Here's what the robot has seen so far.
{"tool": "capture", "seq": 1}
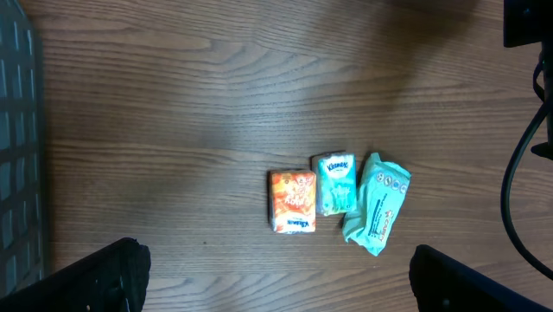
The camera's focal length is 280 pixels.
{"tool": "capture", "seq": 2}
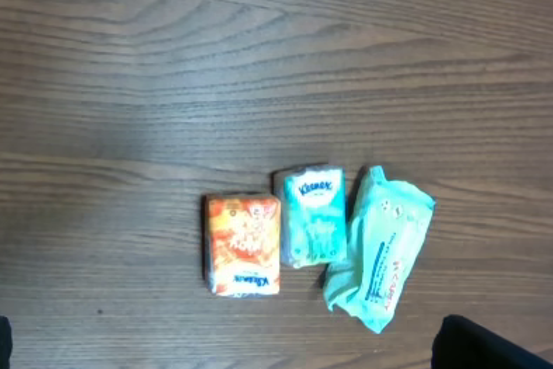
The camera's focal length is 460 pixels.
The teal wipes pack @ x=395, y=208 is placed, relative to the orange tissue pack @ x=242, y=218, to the right in this shot.
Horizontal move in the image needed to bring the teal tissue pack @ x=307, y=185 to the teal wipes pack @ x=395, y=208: right.
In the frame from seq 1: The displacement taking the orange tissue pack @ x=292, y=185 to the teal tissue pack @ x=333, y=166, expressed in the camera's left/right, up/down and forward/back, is 0.050 meters right, 0.022 meters up and 0.012 meters forward.
